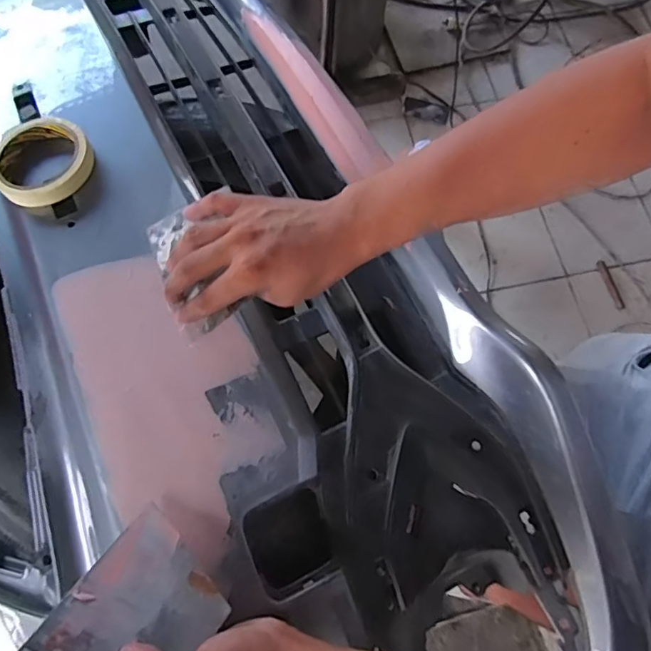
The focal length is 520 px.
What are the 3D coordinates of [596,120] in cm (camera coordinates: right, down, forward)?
(17.3, -13.1, 33.0)

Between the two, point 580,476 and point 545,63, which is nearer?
point 580,476

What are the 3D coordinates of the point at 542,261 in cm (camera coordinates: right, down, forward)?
(62.5, -18.8, 151.6)

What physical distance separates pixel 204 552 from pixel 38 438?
0.183m

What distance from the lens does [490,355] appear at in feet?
1.557

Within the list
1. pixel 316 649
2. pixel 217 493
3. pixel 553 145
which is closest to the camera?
pixel 553 145

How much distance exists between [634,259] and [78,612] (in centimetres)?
164.7

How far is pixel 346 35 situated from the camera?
1.434m

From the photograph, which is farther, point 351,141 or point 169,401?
point 351,141

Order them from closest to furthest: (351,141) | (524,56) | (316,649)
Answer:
(316,649) < (351,141) < (524,56)

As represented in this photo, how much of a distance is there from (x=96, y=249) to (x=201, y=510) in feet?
0.834

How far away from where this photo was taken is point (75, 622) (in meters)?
0.372

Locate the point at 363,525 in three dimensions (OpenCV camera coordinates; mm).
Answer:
(31, 166, 450)

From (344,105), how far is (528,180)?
0.265m

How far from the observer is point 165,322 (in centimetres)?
45.6

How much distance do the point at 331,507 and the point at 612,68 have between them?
0.381 metres

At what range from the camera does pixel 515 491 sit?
49.0 cm

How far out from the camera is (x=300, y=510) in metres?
0.478

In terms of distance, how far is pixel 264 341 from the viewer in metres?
0.474

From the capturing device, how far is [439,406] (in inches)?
18.74

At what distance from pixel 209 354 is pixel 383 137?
4.661 feet

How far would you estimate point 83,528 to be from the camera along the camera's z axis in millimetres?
426

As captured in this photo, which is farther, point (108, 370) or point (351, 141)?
point (351, 141)
